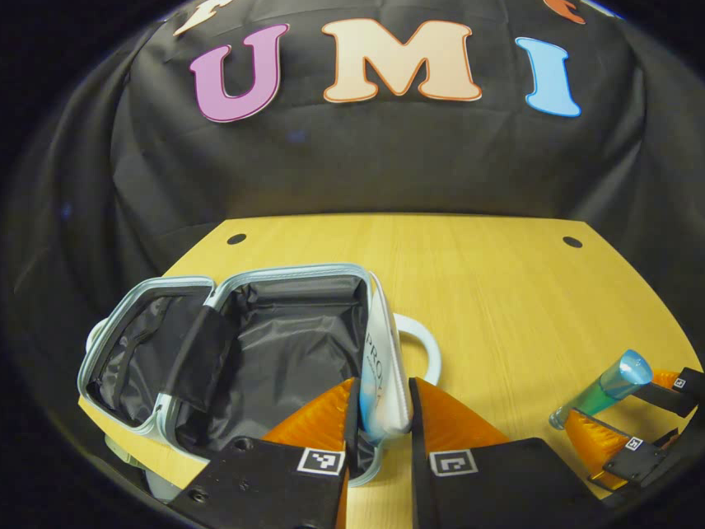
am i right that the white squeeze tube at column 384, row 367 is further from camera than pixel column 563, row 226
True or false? false
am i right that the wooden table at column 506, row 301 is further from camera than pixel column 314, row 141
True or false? false
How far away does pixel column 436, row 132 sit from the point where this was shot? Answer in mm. 532 millimetres
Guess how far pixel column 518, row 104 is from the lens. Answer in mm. 436 millimetres
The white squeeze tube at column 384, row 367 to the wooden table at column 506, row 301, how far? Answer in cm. 36.0 centimetres
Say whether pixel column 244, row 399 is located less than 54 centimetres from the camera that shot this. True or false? true
